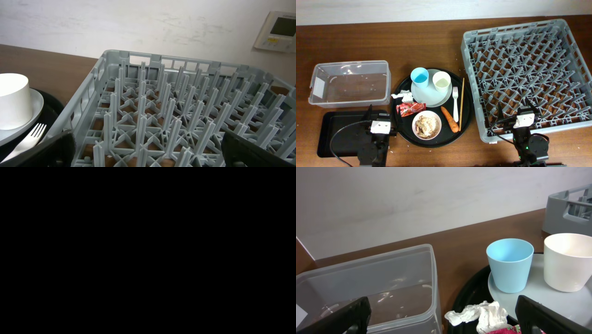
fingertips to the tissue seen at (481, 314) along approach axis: 10.3 cm
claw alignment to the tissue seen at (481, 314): Right: 6.1 cm and down: 12.8 cm
